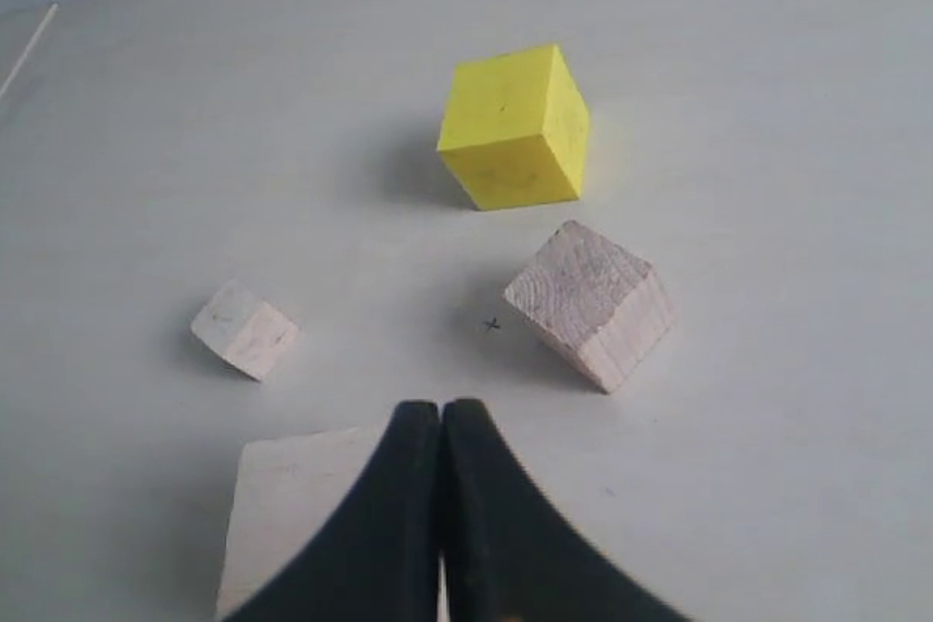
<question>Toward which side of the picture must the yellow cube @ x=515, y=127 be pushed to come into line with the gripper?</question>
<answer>left</answer>
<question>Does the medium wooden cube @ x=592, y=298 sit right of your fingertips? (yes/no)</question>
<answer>yes</answer>
